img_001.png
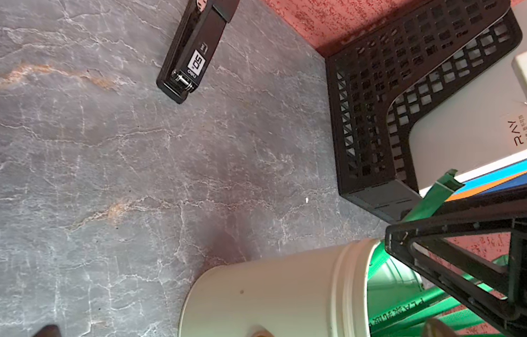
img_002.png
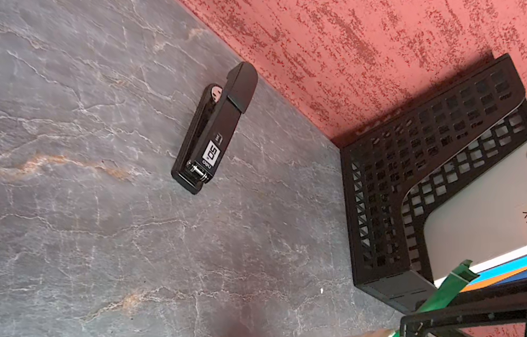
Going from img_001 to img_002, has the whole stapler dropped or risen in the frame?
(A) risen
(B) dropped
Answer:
(B)
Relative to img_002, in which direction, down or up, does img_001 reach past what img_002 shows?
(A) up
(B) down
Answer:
(B)
